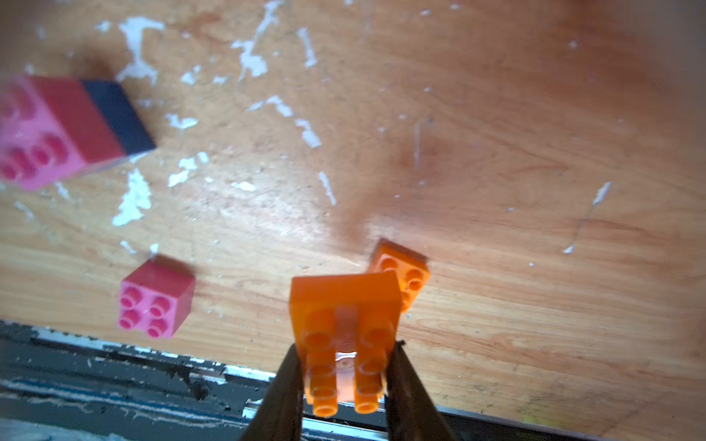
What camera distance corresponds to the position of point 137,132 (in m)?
0.121

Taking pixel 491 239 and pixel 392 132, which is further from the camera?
pixel 491 239

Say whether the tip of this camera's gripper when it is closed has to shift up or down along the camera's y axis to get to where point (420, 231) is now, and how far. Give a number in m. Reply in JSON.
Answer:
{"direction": "up", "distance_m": 0.042}

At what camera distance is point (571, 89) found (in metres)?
0.116

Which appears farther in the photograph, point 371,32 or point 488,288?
point 488,288

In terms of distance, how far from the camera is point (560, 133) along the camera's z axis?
0.123 m

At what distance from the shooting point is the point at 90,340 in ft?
0.604

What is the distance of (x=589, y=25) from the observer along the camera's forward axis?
0.351 ft

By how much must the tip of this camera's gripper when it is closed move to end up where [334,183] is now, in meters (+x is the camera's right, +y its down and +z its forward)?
(-0.007, -0.067, 0.040)

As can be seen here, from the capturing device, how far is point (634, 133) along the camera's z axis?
0.123 m

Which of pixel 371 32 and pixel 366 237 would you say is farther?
pixel 366 237

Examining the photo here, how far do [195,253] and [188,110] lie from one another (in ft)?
0.256

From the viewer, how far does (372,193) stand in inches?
5.38

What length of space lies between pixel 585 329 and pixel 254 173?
23.5cm

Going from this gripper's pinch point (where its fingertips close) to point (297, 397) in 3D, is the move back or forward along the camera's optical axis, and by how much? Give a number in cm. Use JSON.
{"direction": "back", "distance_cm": 1.7}

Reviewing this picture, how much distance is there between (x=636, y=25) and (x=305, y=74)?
14.6 cm

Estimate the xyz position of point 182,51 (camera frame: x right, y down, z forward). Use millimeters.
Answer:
(-75, -70, 114)

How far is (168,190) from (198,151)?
1.17 inches

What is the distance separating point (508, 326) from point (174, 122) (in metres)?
0.233

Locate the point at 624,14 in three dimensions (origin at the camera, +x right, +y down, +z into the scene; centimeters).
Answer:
(11.9, -8.0, 10.5)

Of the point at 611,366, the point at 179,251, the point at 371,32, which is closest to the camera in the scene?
the point at 371,32

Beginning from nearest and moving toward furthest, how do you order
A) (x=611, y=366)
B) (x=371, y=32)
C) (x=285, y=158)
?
(x=371, y=32) < (x=285, y=158) < (x=611, y=366)

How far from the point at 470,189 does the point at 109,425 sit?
34.3 cm

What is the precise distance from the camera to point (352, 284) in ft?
0.250

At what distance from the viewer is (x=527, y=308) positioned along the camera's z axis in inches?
6.43

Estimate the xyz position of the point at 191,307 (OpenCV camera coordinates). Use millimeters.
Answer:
(-105, 58, 167)

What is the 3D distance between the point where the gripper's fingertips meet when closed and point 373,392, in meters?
0.016
